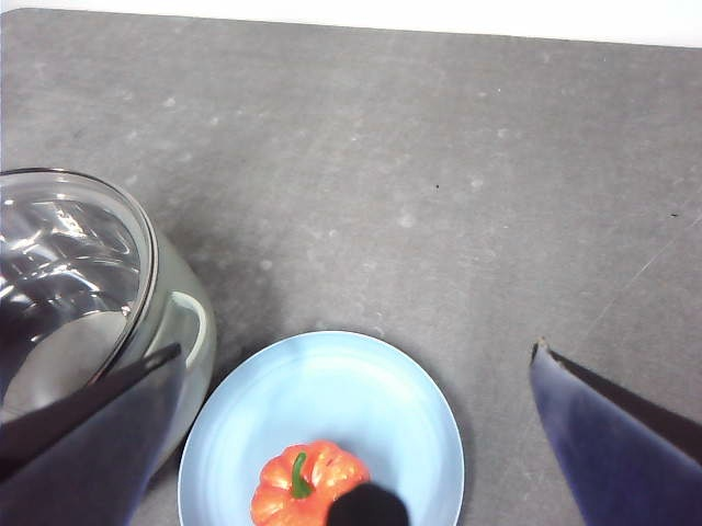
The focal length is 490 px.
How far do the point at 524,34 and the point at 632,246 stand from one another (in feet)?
1.16

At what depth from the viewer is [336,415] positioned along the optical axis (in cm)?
38.7

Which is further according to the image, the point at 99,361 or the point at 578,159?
the point at 578,159

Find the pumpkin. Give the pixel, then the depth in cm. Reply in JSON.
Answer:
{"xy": [308, 482], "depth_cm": 30.9}

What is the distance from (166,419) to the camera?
0.376 feet

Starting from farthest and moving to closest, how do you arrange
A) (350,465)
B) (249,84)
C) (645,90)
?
(249,84) > (645,90) > (350,465)

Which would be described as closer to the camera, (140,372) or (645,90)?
(140,372)

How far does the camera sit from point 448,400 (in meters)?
0.39

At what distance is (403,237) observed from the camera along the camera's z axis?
0.48 metres

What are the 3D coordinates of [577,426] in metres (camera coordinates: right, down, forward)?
(0.047, 0.036, 0.107)

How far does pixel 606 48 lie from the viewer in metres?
0.62

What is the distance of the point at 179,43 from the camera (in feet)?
2.39

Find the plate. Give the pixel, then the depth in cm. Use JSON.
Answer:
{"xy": [329, 396], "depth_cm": 39.6}

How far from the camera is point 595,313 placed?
1.369ft

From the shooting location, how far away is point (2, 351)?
414 millimetres

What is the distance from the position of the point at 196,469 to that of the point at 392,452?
14.3 centimetres

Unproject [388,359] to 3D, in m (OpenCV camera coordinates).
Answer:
(0.023, 0.078, 0.392)

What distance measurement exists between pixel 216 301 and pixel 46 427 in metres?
0.39

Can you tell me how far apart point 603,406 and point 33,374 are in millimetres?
463
